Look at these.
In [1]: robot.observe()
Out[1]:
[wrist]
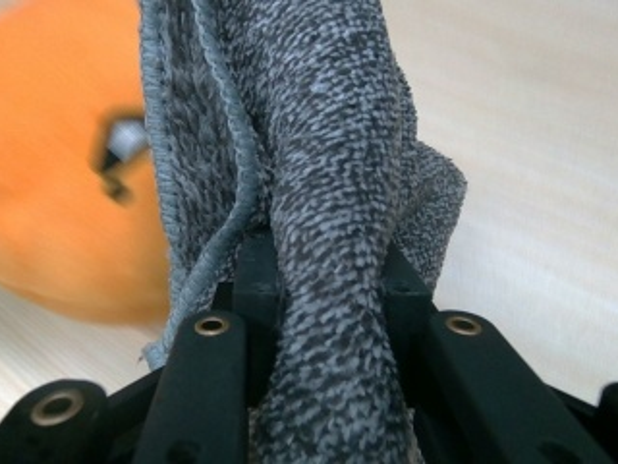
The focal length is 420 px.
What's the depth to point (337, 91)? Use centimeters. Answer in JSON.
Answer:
{"result_cm": 8.4}
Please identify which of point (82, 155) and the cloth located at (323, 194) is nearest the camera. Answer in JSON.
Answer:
{"result": "cloth located at (323, 194)"}
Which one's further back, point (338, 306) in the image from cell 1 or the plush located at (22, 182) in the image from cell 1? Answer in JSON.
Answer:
{"result": "plush located at (22, 182) in the image from cell 1"}
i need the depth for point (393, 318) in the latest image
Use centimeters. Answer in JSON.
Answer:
{"result_cm": 7.6}
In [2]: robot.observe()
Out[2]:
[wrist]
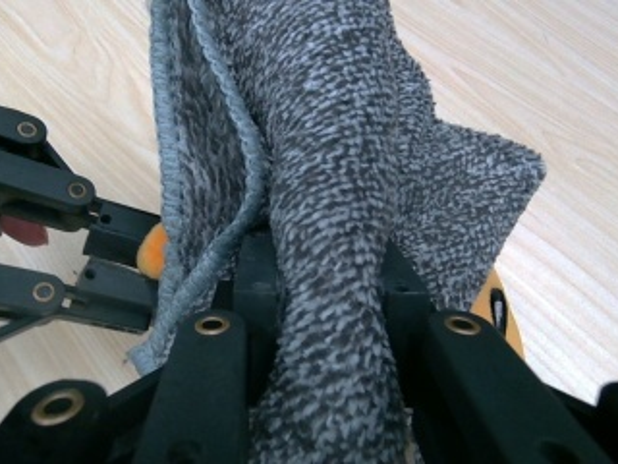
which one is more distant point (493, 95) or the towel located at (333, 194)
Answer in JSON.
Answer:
{"result": "point (493, 95)"}
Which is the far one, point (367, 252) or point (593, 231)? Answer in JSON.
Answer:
{"result": "point (593, 231)"}
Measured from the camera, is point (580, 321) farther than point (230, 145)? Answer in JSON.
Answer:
{"result": true}
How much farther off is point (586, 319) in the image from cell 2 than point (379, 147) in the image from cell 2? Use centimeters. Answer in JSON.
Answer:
{"result_cm": 15.3}
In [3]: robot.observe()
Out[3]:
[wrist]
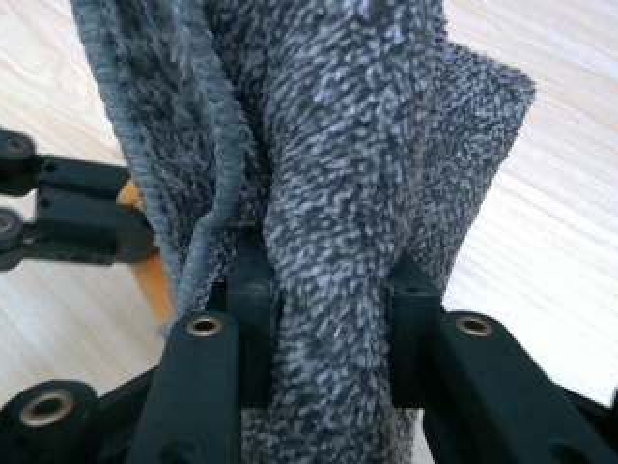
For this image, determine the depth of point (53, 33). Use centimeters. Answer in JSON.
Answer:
{"result_cm": 33.6}
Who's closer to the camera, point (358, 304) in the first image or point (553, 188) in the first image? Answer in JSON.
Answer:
{"result": "point (358, 304) in the first image"}
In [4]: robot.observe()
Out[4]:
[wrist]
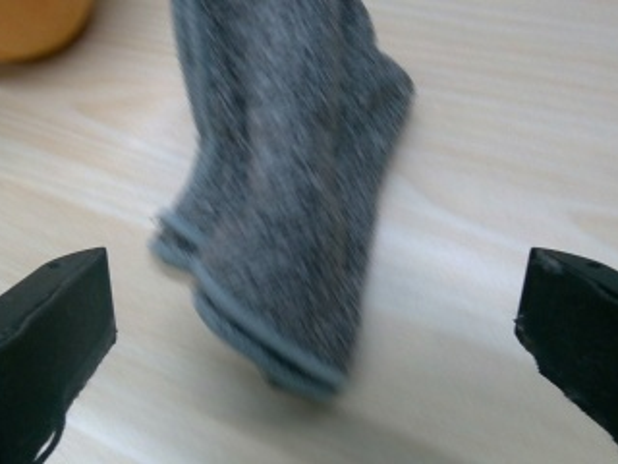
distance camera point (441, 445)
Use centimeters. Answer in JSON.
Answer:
{"result_cm": 14.3}
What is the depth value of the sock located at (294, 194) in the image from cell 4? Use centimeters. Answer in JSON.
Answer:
{"result_cm": 14.8}
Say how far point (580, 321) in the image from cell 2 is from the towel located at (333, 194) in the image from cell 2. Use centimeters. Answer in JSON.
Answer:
{"result_cm": 22.0}
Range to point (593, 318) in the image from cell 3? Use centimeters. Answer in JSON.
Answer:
{"result_cm": 23.3}
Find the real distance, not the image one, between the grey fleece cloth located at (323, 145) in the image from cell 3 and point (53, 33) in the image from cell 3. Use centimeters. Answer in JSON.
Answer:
{"result_cm": 37.4}
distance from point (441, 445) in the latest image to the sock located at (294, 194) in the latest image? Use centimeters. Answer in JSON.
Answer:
{"result_cm": 9.8}
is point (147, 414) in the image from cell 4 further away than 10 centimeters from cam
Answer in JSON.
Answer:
{"result": true}
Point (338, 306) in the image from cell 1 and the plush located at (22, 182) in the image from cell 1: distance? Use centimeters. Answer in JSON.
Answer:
{"result_cm": 12.6}
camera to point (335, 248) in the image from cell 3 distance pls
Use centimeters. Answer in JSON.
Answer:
{"result_cm": 7.4}
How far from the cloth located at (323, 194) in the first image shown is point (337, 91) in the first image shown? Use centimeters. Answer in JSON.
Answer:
{"result_cm": 2.2}
